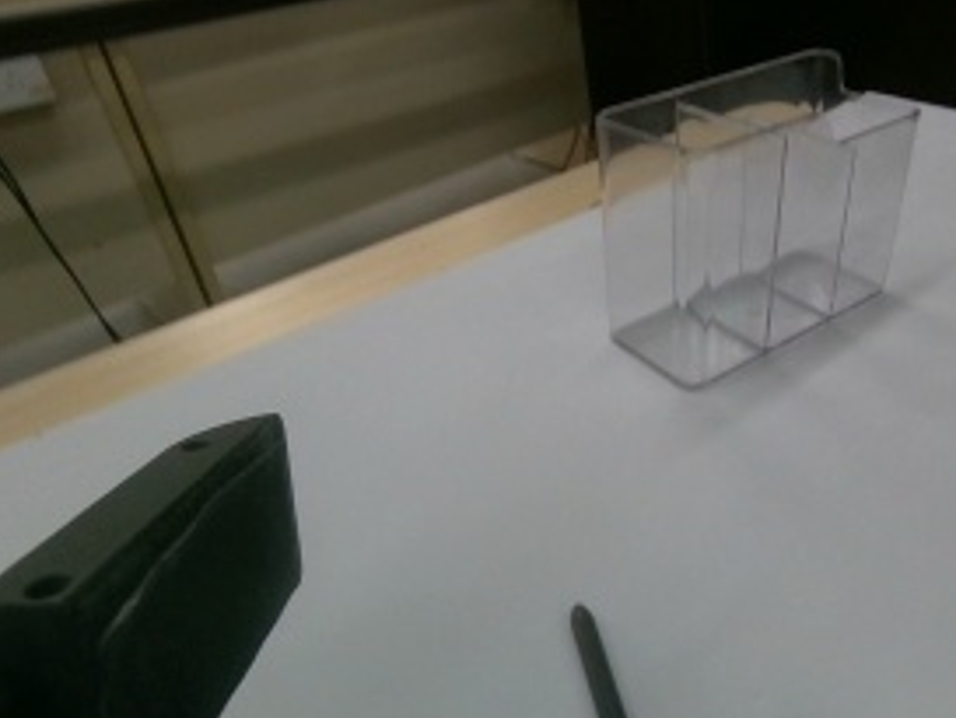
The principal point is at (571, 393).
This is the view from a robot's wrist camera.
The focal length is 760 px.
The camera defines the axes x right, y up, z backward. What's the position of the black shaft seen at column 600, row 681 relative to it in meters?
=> 0.008, -0.078, -0.206
